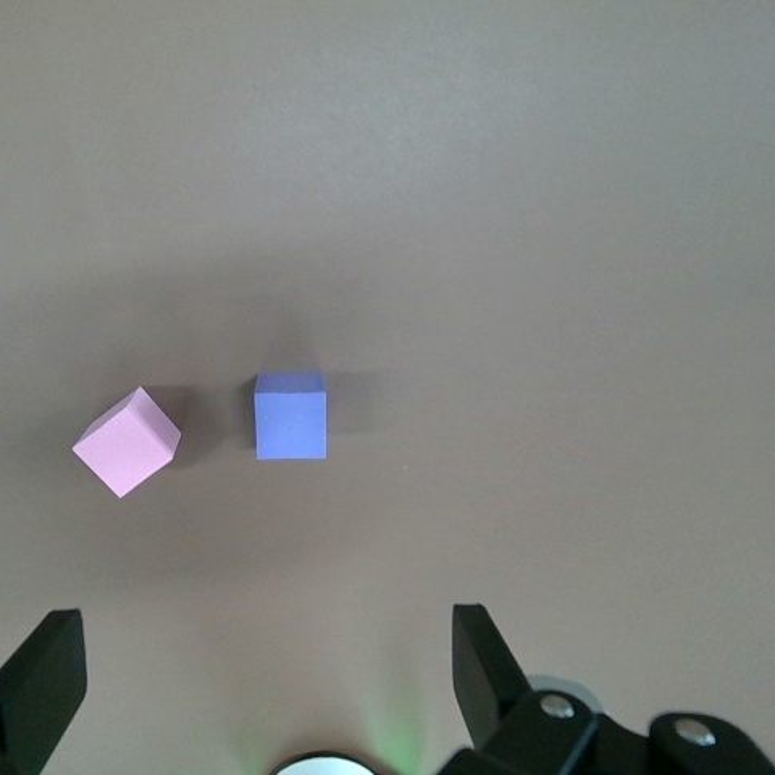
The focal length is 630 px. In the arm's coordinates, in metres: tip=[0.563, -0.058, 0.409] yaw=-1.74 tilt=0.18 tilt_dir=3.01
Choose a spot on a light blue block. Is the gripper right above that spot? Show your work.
Light blue block: at (291, 399)
Going straight down, the gripper lands at: (290, 323)
Error right in the picture: about 0.001 m
Error up in the picture: about -0.053 m
Picture right, in the arm's axes = (cos(yaw), sin(yaw)) = (cos(-1.74), sin(-1.74)) = (-0.168, -0.986)
Picture up, in the arm's axes = (-sin(yaw), cos(yaw)) = (0.986, -0.168)
Move = error right * picture right + error up * picture up = 0.001 * (-0.168, -0.986) + (-0.053) * (0.986, -0.168) = (-0.052, 0.008) m
Target = tip + move = (0.563, -0.058) + (-0.052, 0.008) = (0.511, -0.050) m
Distance to move = sqrt((-0.052)^2 + 0.008^2) = 0.053 m
Lined up (within 0.02 m)? 0.053 >= 0.02, so no
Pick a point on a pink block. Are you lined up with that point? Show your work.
Pink block: at (133, 439)
Going straight down, the gripper lands at: (290, 323)
Error right in the picture: about -0.133 m
Error up in the picture: about -0.085 m
Picture right, in the arm's axes = (cos(yaw), sin(yaw)) = (cos(-1.74), sin(-1.74)) = (-0.168, -0.986)
Picture up, in the arm's axes = (-sin(yaw), cos(yaw)) = (0.986, -0.168)
Move = error right * picture right + error up * picture up = -0.133 * (-0.168, -0.986) + (-0.085) * (0.986, -0.168) = (-0.061, 0.145) m
Target = tip + move = (0.563, -0.058) + (-0.061, 0.145) = (0.502, 0.087) m
Distance to move = sqrt((-0.061)^2 + 0.145^2) = 0.157 m
Lined up (within 0.02 m)? 0.157 >= 0.02, so no
